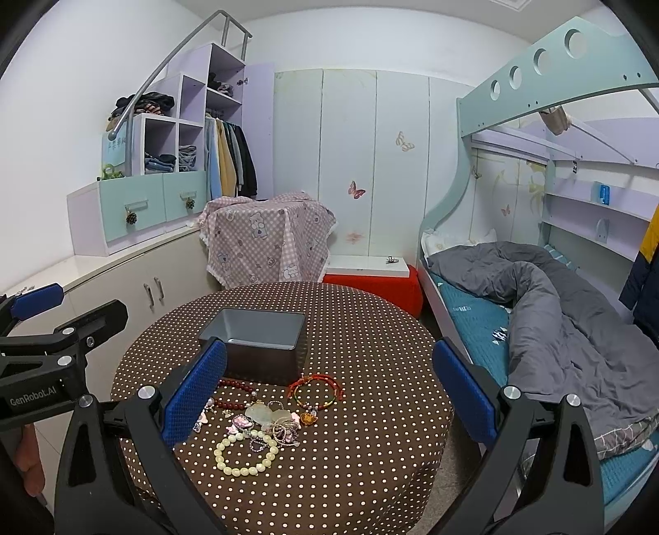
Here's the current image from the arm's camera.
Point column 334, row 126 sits 160.8 cm from the camera.
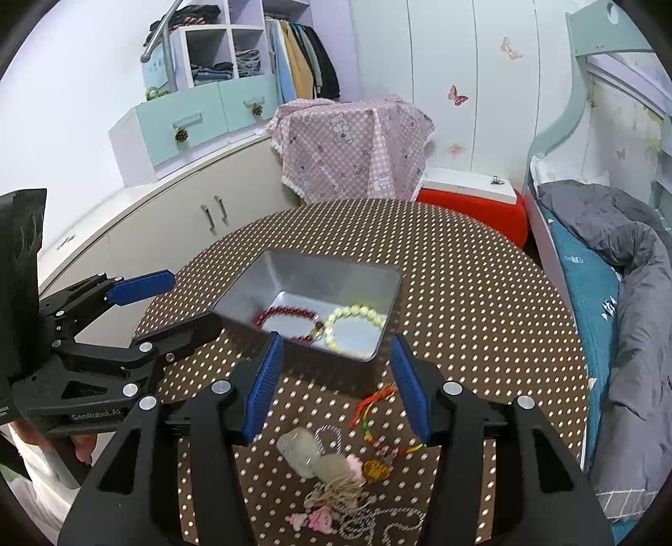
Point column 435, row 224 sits 37.2 cm from the camera.
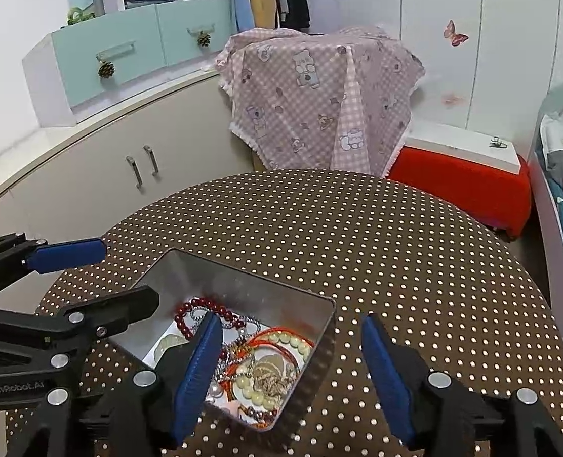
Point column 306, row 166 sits 108.1 cm from the camera.
